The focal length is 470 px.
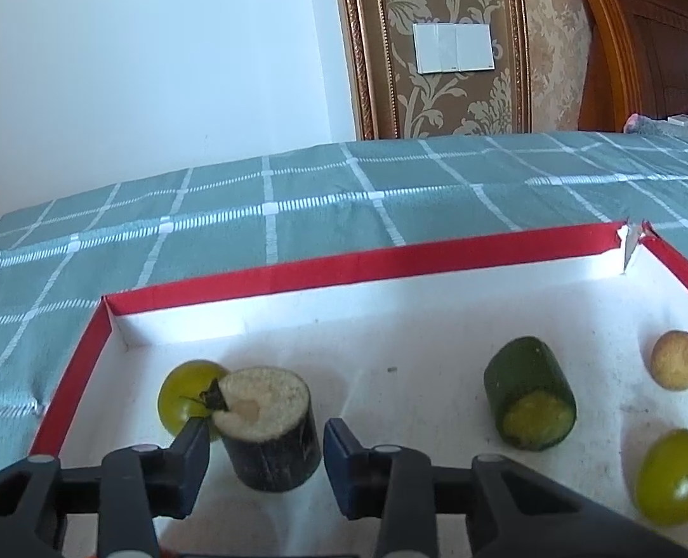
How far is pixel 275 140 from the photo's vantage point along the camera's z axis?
776 mm

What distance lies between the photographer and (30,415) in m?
0.191

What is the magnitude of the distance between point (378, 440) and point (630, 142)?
0.579 m

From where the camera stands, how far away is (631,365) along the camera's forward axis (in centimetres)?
19.7

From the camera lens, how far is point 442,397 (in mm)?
192

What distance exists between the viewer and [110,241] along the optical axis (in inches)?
14.37

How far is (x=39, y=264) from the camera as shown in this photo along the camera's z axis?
1.126 ft

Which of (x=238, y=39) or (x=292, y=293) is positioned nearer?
(x=292, y=293)

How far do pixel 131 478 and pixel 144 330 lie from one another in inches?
6.55

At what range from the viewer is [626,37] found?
826 millimetres

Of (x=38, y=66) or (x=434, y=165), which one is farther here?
(x=38, y=66)

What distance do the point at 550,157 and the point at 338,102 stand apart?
399 millimetres

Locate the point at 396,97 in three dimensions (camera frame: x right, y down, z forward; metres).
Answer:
(0.094, -0.299, 0.740)

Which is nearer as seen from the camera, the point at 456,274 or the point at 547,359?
the point at 547,359

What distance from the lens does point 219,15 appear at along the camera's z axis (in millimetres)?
645

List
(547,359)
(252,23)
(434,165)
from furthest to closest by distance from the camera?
(252,23)
(434,165)
(547,359)

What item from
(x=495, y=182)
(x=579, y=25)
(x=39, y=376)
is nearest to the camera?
(x=39, y=376)

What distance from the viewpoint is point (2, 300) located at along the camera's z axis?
0.974 ft

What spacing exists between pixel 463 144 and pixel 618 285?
30.1 centimetres

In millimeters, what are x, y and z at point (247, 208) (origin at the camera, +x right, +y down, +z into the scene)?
(-81, -60, 390)

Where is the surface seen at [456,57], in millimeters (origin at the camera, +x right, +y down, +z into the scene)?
(209, -389, 755)

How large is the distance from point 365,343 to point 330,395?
0.037 meters

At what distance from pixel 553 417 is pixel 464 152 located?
384 mm
